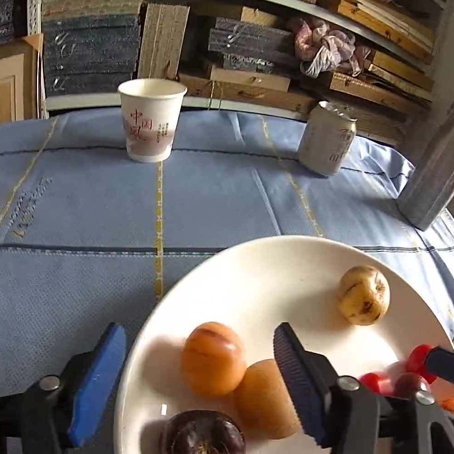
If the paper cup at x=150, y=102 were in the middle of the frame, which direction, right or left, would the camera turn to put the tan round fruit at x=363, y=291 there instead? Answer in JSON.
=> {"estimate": "right"}
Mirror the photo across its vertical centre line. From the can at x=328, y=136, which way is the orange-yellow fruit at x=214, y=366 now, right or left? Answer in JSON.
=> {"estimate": "right"}
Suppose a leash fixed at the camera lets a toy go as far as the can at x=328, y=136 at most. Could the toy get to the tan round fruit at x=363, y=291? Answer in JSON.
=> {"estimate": "yes"}
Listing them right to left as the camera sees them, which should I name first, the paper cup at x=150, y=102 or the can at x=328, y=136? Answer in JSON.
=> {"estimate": "the can"}
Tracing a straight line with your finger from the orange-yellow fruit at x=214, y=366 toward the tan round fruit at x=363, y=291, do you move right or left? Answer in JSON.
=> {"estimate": "right"}
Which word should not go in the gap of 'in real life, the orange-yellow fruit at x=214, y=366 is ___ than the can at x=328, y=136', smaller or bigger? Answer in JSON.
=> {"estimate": "bigger"}
